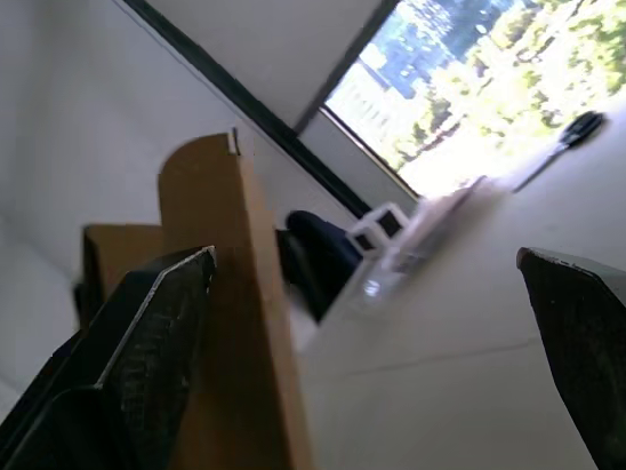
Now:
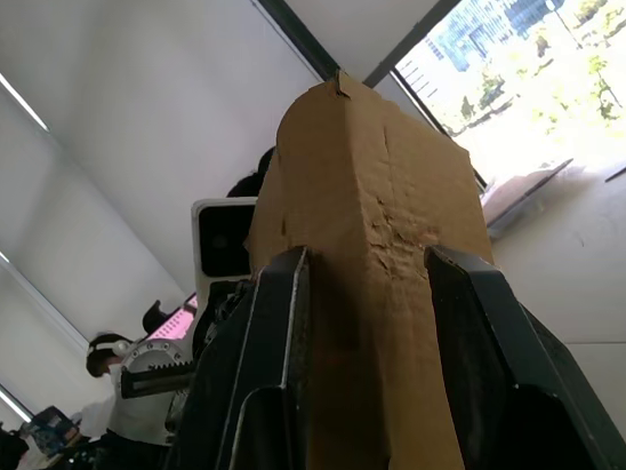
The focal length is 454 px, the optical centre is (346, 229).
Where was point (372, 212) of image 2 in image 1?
moved
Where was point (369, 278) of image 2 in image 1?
moved
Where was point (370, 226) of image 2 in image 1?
moved
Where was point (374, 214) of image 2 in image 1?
moved
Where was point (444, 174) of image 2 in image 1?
moved
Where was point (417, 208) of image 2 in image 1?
moved
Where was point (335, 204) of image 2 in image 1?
moved
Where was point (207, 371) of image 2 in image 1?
on the gripper
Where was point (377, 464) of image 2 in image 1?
on the gripper
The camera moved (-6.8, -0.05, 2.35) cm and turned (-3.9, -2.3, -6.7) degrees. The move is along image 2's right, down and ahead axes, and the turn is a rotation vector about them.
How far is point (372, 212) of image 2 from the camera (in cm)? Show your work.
Match in image 1: it moved, so can't triangulate
Depth: about 10.4 cm
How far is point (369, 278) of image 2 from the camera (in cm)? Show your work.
Match in image 1: it moved, so can't triangulate
Depth: about 9.7 cm
